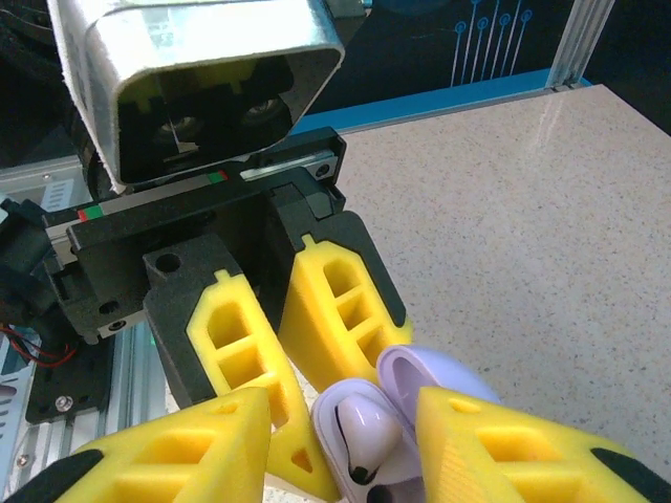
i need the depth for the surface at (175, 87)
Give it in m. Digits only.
0.067
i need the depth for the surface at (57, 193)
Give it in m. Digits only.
0.566
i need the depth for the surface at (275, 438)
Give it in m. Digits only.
0.098
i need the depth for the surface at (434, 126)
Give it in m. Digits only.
0.618
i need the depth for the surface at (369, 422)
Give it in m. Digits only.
0.094
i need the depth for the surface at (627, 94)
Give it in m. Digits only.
0.633
